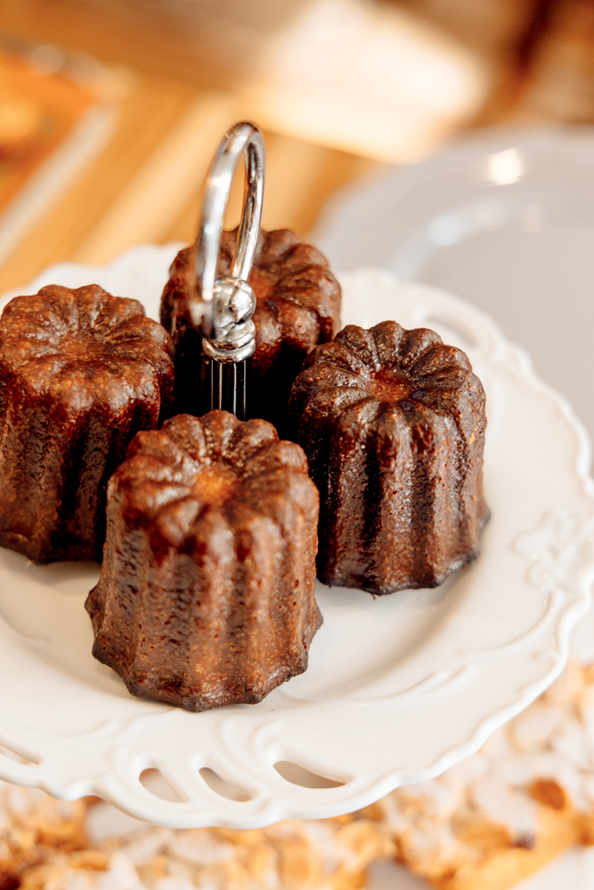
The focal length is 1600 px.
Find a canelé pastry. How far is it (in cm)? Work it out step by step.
Pixel: (207, 563)
Opposite edges: (191, 707), (223, 411)
Size in pixels = sqrt((223 - 191)^2 + (707 - 411)^2) = 298 px
Actual size ≈ 6.7 cm
Depth = focal length * actual size / size in pixels = 1600 * 6.7 / 298 = 36.0 cm
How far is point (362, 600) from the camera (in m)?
0.400
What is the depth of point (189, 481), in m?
0.359
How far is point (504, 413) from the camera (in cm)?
44.8
